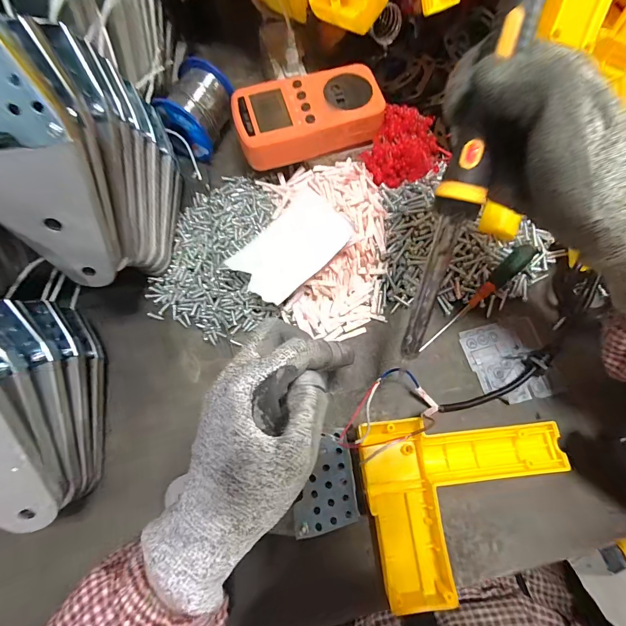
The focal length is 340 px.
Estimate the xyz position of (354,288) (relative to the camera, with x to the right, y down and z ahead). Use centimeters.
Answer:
(3.6, -2.2, 30.5)

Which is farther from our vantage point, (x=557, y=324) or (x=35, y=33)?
(x=557, y=324)

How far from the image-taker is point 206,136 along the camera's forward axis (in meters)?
0.319

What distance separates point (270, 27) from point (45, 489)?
44.7 cm

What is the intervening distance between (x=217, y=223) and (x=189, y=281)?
60 mm

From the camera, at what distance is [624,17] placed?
29.6 centimetres

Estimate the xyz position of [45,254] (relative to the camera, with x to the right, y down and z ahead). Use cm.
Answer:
(-16.3, -3.6, 20.9)

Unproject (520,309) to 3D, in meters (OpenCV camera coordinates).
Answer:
(0.188, -0.003, 0.312)

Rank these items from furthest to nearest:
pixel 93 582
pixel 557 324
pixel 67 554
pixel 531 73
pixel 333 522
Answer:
pixel 557 324 > pixel 67 554 > pixel 333 522 > pixel 93 582 > pixel 531 73

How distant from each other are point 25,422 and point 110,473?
0.099 m

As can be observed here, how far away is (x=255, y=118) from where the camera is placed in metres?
0.292

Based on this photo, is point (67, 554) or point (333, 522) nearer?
point (333, 522)

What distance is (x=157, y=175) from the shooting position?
11.17 inches

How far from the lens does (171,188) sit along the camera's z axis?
0.308 m

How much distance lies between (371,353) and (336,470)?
0.330ft

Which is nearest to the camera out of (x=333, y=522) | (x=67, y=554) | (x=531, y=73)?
(x=531, y=73)

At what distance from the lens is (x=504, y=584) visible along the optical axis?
15.64 inches

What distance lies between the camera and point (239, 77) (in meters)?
0.395

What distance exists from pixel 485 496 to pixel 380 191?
0.269 metres

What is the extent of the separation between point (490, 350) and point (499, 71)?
0.708 feet

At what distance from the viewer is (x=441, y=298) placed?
1.020 feet

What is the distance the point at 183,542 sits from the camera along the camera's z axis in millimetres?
179

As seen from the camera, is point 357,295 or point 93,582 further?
point 357,295
